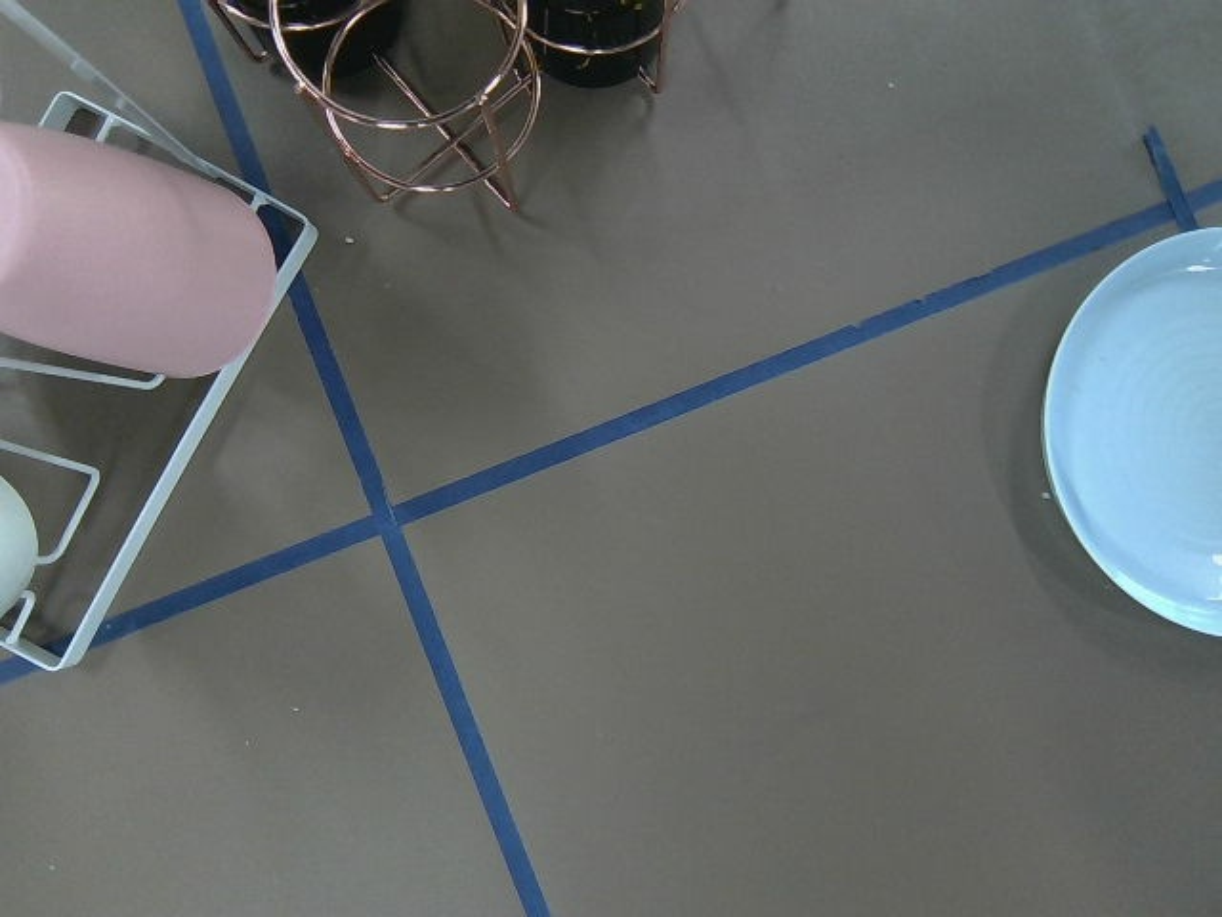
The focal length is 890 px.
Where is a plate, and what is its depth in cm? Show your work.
Position in the image: (1135, 381)
Endpoints: (1132, 258), (1132, 595)
Apparent size = 595 - 258 = 337 px
True size: about 15.0 cm
Depth = focal length * true size / apparent size = 890 * 15.0 / 337 = 39.6 cm
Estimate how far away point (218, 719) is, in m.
0.393
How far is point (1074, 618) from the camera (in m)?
0.405
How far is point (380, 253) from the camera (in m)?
0.407
